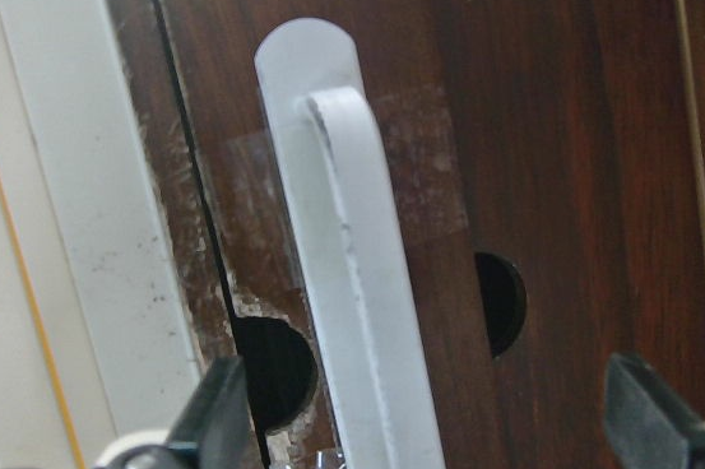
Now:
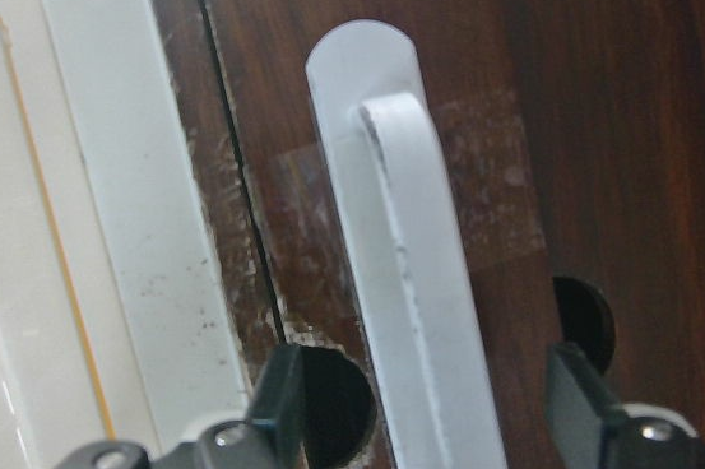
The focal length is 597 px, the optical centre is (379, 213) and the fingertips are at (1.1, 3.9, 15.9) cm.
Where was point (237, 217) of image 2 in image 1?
[188, 197]
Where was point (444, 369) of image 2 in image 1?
[382, 332]
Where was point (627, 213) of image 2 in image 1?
[538, 197]
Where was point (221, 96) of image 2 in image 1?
[173, 83]
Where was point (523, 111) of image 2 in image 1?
[450, 105]
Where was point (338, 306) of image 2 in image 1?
[284, 279]
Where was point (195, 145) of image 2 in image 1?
[147, 129]
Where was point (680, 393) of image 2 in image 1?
[580, 352]
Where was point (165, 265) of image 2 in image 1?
[116, 242]
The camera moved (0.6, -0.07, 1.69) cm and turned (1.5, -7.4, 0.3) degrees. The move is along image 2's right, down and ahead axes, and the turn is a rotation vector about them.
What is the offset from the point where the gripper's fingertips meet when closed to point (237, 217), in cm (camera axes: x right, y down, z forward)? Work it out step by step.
In image 1: (188, 197)
Lens distortion: small
Corrected for the turn = (188, 197) rotated by (-1.5, 7.4, -0.3) degrees = (270, 214)
Parallax in x = 270 − 237 = 33 px
Pixels from centre = 270 − 379 = -109 px
Depth = (focal length × move right − pixels from centre × move ahead) / parallax = (597 × 0.6 − (-109) × 1.69) / 33 = (358.2 − (-184.21)) / 33 = 542.41 / 33 = 16.4 cm
Right of the camera = (x − centre x) × depth / focal length = (237 − 379) × 16.4 / 597 = -3.9 cm
Down from the camera = (y − centre y) × depth / focal length = (217 − 213) × 16.4 / 597 = 0.1 cm
Offset = (right, down, depth) − fingertips = (-3.9, 0.1, 16.4) − (1.1, 3.9, 15.9) = (-5.0, -3.8, 0.5) cm
Between the fingers? no
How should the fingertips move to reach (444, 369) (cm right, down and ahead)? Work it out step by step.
In image 1: (382, 332)
Lens distortion: small
Corrected for the turn = (382, 332) rotated by (-1.5, 7.4, -0.3) degrees = (461, 349)
Parallax in y = 349 − 369 = -20 px
Pixels from centre = 349 − 213 = 136 px
Depth = (focal length × move down − pixels from centre × move ahead) / parallax = (597 × (-0.07) − 136 × 1.69) / (-20) = (-41.79 − 229.84) / (-20) = -271.63 / (-20) = 13.6 cm
Right of the camera = (x − centre x) × depth / focal length = (444 − 379) × 13.6 / 597 = 1.5 cm
Down from the camera = (y − centre y) × depth / focal length = (369 − 213) × 13.6 / 597 = 3.6 cm
Offset = (right, down, depth) − fingertips = (1.5, 3.6, 13.6) − (1.1, 3.9, 15.9) = (0.4, -0.3, -2.3) cm
Between the fingers? yes
